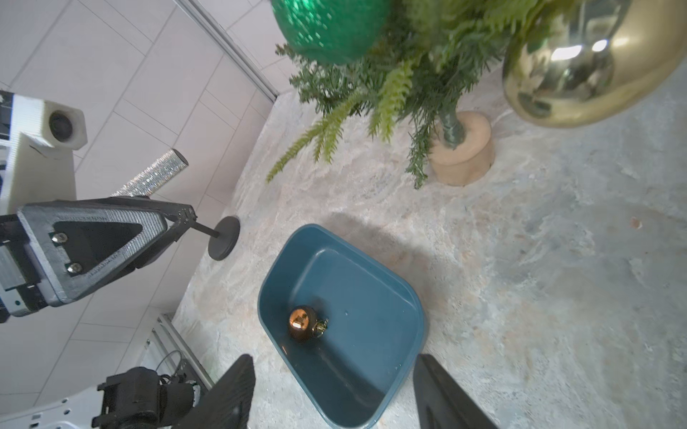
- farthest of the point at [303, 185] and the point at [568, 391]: the point at [303, 185]
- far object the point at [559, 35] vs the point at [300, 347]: the point at [300, 347]
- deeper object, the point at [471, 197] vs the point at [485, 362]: the point at [471, 197]
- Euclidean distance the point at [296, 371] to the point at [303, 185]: 35 cm
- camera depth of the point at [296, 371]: 30 cm
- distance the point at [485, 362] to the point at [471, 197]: 19 cm
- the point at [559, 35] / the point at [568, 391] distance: 27 cm
